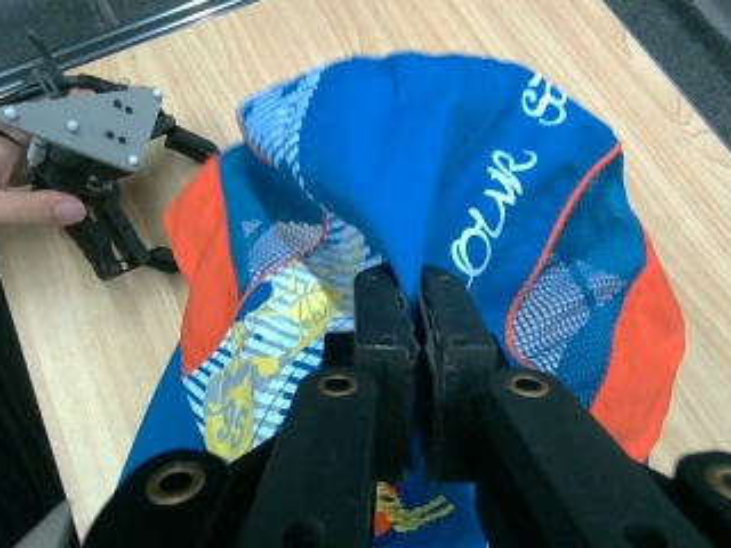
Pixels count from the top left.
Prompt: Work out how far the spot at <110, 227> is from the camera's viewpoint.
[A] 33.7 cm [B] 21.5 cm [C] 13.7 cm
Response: A

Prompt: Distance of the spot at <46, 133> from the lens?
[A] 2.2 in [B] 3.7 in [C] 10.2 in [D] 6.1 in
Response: C

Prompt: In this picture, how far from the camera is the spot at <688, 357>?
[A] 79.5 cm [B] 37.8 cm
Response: B

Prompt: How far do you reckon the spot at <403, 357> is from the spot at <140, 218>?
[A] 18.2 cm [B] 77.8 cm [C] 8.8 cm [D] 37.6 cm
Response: D

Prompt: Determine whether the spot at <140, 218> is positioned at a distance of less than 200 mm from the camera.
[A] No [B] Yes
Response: A

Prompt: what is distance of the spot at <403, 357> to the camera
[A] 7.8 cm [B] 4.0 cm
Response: A

